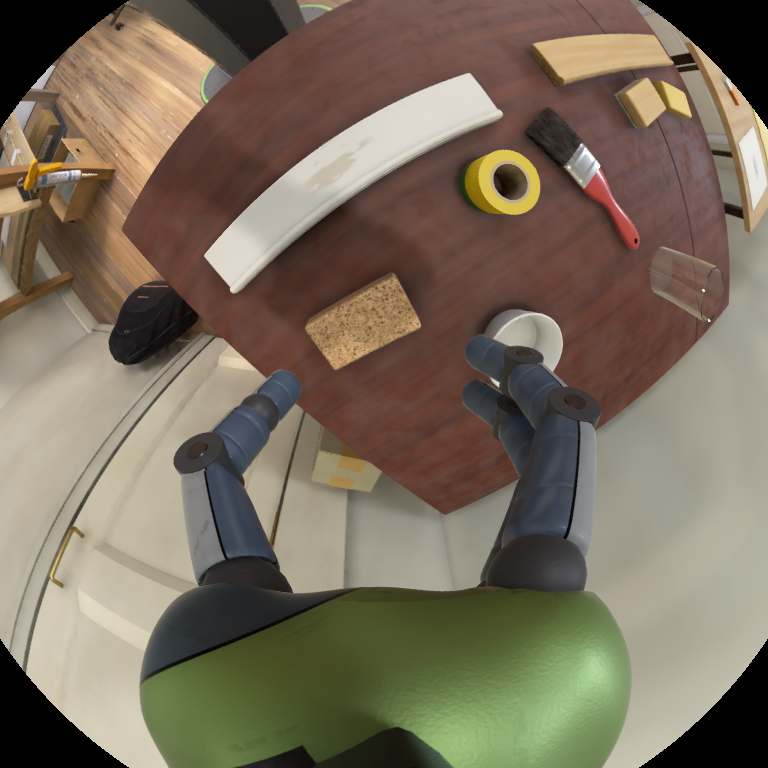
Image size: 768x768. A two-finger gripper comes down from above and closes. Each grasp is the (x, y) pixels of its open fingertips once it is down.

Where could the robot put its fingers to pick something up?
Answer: [[483, 146], [507, 223]]

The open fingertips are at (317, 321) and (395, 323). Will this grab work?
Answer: No

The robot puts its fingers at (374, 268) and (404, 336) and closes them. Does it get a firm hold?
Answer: Yes

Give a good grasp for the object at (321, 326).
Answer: [[335, 289], [375, 352]]

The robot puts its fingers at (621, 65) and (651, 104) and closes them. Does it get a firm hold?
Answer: No

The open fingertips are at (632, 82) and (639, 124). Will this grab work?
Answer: No

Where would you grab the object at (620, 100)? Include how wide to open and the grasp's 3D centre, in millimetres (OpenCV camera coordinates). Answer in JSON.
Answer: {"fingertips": [[609, 86], [639, 136]], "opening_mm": 80, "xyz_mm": [317, -358, 126]}

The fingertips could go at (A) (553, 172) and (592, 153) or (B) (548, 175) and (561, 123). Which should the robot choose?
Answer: A

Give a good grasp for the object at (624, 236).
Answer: [[568, 194], [598, 156]]

